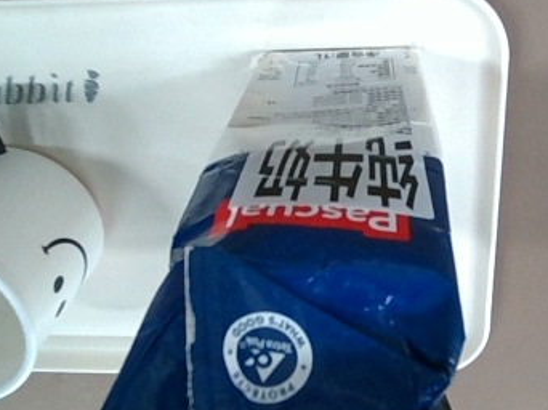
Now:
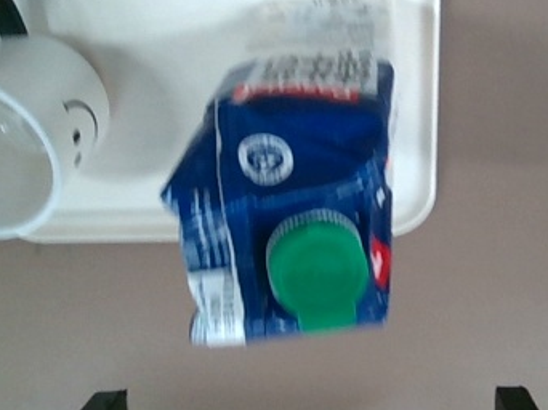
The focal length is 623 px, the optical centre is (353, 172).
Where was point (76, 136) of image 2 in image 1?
[57, 282]
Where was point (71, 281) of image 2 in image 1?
[61, 409]
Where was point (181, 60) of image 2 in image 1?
[188, 178]
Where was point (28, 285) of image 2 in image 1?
out of view
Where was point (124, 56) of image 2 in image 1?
[120, 173]
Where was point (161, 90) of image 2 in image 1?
[164, 211]
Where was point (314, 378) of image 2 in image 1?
out of view
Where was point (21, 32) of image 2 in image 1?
out of view
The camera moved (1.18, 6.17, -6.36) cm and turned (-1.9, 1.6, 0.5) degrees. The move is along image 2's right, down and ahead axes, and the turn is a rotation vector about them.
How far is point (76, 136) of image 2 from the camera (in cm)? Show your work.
Same point in image 1: (57, 282)
Lens distortion: small
Without the rotation = (57, 282) rotated by (1.9, -1.6, -0.5) degrees = (38, 265)
Parallax in y = 265 - 136 = 129 px
Pixels from centre = 265 - 172 = 93 px
Depth = (focal length * move down - pixels from centre * move ahead) / parallax = (623 * 6.17 - 93 * (-6.36)) / 129 = (3843.91 - (-591.48)) / 129 = 4435.39 / 129 = 34.4 cm
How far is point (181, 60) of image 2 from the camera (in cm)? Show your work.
Same point in image 1: (188, 178)
Lens distortion: small
Without the rotation = (188, 178) rotated by (1.9, -1.6, -0.5) degrees = (169, 159)
Parallax in y = 159 - 60 = 99 px
Pixels from centre = 159 - 172 = -13 px
Depth = (focal length * move down - pixels from centre * move ahead) / parallax = (623 * 6.17 - (-13) * (-6.36)) / 99 = (3843.91 - 82.68) / 99 = 3761.23 / 99 = 38.0 cm
